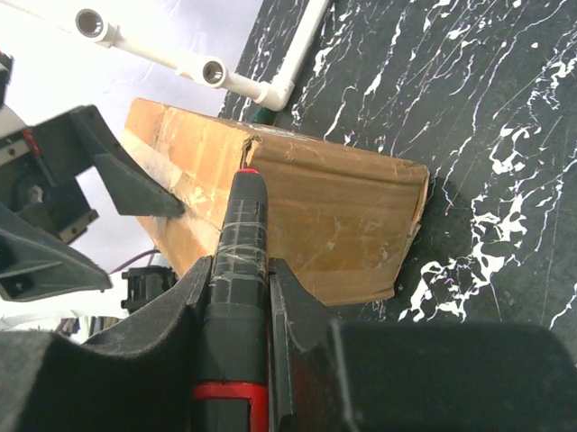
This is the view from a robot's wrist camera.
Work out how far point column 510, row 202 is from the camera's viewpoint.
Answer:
32.9 centimeters
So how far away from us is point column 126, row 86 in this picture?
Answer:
73.7 centimeters
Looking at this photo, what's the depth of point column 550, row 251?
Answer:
30.1 centimeters
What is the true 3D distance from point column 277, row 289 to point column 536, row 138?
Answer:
30.4 centimeters
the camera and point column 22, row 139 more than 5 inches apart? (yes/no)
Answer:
Yes
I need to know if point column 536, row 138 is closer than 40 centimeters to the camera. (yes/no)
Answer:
Yes
